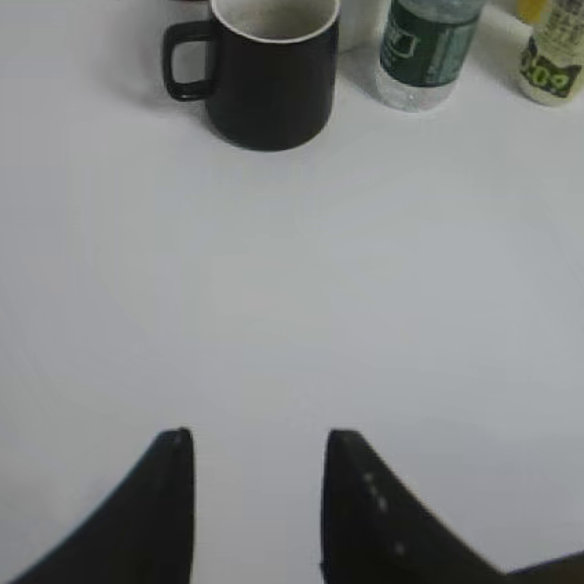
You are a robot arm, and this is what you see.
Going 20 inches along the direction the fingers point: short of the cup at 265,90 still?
No
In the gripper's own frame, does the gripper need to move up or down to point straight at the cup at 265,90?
Up
